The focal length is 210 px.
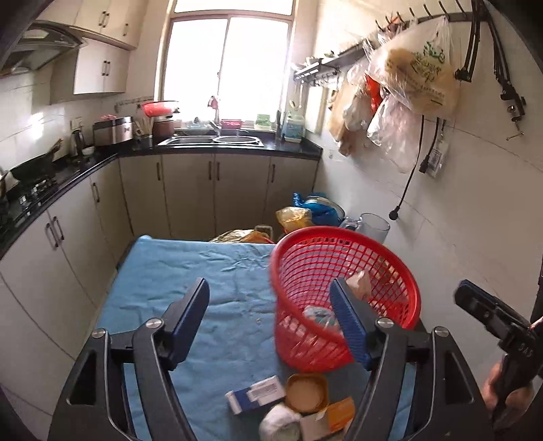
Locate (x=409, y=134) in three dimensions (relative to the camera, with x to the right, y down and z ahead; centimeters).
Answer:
(44.7, -29.3, 51.2)

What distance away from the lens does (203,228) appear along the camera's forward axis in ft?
5.023

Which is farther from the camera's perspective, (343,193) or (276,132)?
(276,132)

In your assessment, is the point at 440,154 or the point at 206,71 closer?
the point at 440,154

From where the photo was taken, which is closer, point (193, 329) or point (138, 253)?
point (193, 329)

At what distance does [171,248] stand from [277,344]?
0.359 metres

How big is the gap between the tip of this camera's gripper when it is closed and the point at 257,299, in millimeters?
300

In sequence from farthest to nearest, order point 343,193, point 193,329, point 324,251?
point 343,193, point 324,251, point 193,329

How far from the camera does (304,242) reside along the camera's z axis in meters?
0.311

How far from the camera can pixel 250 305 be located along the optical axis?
1.282 ft

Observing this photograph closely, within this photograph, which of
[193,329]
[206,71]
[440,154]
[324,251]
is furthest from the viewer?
[206,71]

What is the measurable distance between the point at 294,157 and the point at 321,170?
20.1 centimetres

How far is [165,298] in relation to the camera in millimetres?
366

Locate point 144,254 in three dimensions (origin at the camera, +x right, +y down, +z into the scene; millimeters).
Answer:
(-316, 72, 455)

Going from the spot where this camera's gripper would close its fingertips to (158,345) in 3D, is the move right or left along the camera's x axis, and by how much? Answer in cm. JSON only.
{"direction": "left", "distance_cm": 4.4}

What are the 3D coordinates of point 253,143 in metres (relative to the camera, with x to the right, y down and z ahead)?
(-0.123, -0.587, 1.403)

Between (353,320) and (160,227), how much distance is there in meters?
1.659

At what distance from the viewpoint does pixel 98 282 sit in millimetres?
934

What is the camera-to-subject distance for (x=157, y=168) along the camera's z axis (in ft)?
4.034

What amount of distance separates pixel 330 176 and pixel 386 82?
818mm

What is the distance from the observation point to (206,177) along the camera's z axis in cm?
132.5

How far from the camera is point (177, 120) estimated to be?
153.4cm

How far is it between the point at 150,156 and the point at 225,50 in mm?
1155

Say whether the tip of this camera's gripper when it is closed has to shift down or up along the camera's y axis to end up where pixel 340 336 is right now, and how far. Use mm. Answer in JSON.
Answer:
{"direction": "down", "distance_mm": 66}

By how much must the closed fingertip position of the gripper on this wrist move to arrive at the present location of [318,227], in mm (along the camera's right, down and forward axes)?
(75, -32, 188)

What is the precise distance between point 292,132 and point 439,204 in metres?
1.399

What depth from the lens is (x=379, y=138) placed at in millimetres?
558
